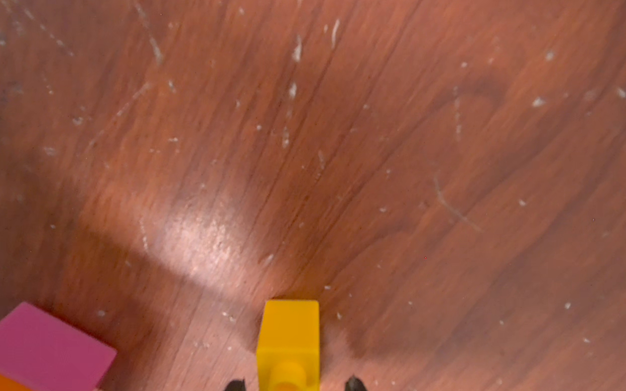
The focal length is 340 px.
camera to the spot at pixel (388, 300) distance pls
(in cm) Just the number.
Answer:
9.7
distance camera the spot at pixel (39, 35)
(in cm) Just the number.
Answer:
7.7
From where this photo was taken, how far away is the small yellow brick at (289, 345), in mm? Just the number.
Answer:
83
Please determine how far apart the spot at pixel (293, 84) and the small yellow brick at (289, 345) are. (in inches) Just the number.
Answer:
2.3
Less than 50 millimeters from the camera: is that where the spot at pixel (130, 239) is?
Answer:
No.
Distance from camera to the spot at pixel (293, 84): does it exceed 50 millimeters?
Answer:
Yes.
